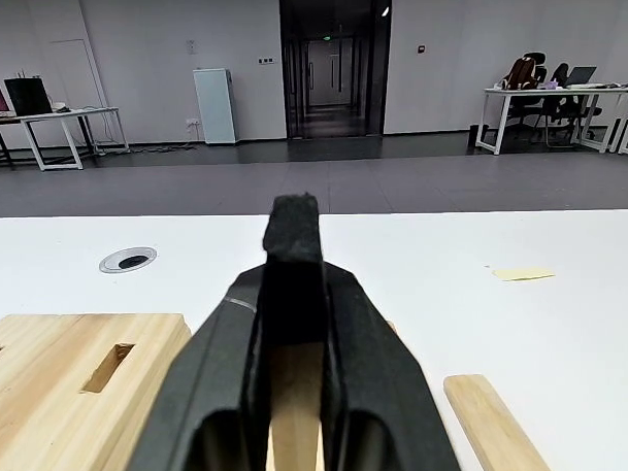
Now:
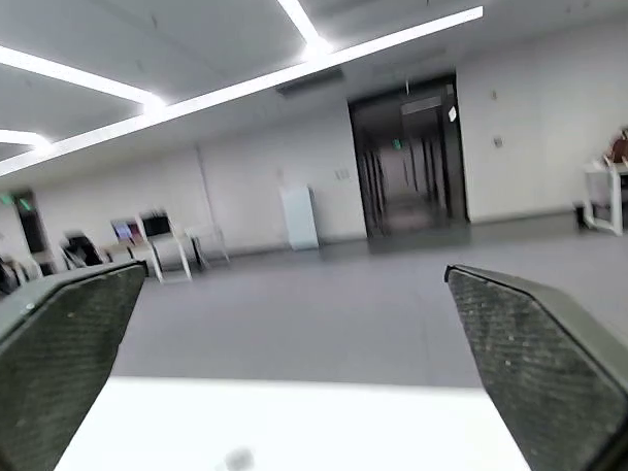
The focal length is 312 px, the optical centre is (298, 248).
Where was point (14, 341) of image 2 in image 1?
on the gripper
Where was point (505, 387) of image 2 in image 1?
on the gripper
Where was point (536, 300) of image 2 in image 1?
on the gripper
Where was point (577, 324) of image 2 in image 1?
on the gripper
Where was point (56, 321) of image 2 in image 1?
on the gripper
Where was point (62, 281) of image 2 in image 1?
on the gripper
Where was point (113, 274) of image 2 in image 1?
on the gripper
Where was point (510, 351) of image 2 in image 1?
on the gripper
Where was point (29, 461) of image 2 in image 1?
on the gripper
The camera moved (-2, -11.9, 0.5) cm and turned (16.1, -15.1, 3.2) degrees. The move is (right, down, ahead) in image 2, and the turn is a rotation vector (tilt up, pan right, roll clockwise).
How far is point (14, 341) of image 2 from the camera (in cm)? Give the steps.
Same point in image 1: it moves with the camera, so can't triangulate
Estimated depth ≈ 5.2 cm
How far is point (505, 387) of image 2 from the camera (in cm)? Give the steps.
Same point in image 1: it moves with the camera, so can't triangulate
Estimated depth ≈ 7.2 cm
